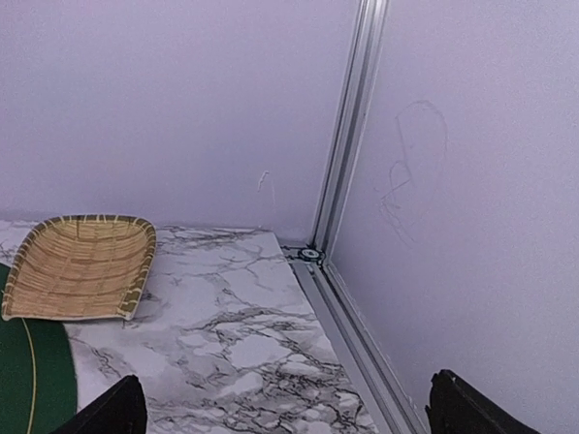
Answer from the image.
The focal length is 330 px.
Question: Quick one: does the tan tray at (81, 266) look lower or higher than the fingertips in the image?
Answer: higher

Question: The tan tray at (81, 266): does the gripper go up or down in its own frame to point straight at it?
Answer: down

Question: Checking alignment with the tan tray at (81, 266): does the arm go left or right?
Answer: left

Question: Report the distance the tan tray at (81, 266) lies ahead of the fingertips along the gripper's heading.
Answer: approx. 0.226 metres

